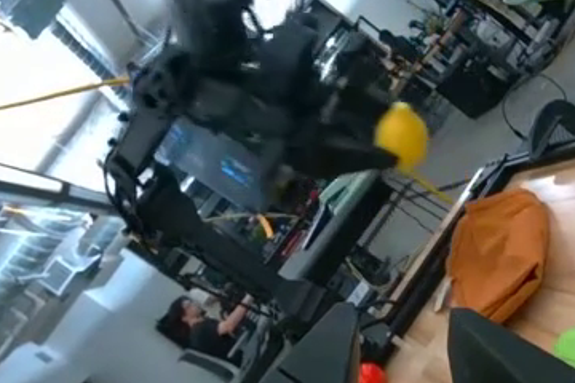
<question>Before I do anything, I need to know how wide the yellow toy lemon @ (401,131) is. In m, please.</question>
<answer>about 0.047 meters</answer>
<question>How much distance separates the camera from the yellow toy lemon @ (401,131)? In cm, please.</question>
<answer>about 41.7 centimeters</answer>
